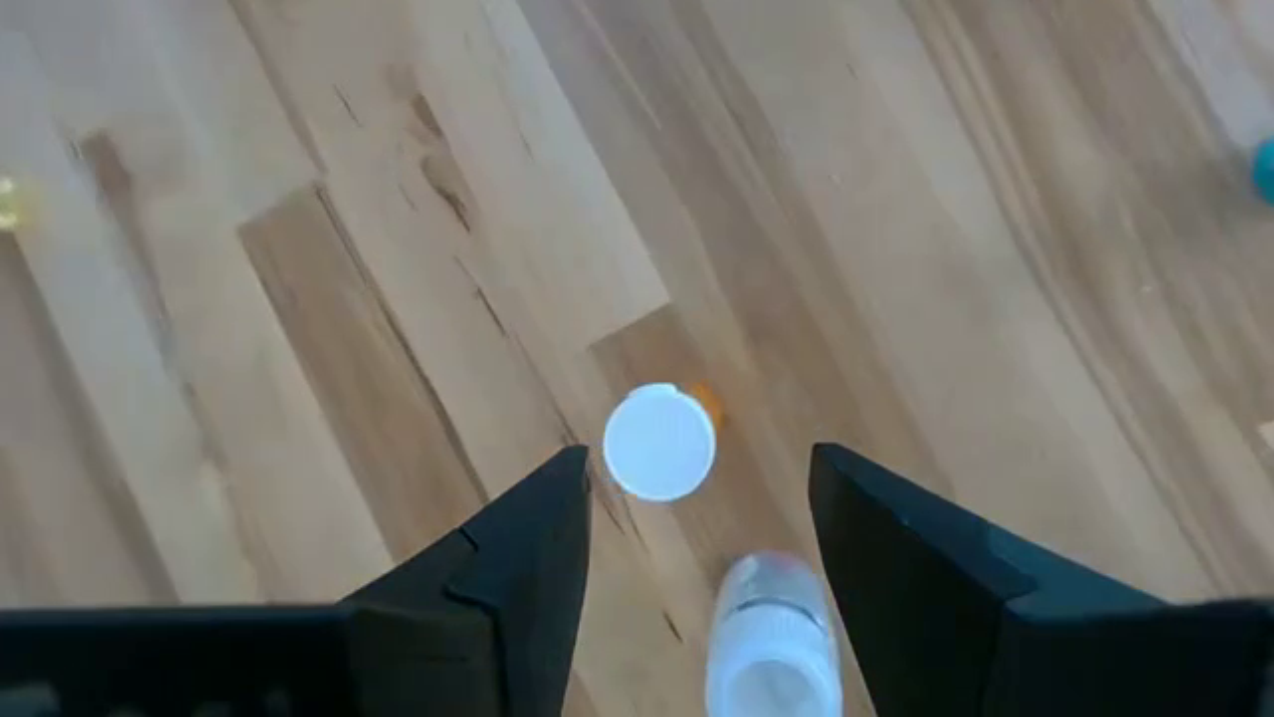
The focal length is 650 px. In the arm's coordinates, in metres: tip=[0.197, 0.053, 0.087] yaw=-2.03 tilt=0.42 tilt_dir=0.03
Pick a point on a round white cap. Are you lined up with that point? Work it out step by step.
Round white cap: at (661, 435)
Going straight down, the gripper lands at: (748, 418)
Error right in the picture ≈ -0.016 m
Error up in the picture ≈ 0.002 m
Picture right, in the arm's axes = (cos(yaw), sin(yaw)) = (cos(-2.03), sin(-2.03)) = (-0.443, -0.896)
Picture up, in the arm's axes = (-sin(yaw), cos(yaw)) = (0.896, -0.443)
Move = error right × picture right + error up × picture up = -0.016 × (-0.443, -0.896) + 0.002 × (0.896, -0.443) = (0.009, 0.013) m
Goal = tip + move = (0.197, 0.053) + (0.009, 0.013) = (0.206, 0.066) m
Distance to move = √(0.009² + 0.013²) = 0.016 m
Lined up (within 0.02 m)? 0.016 < 0.02, so yes
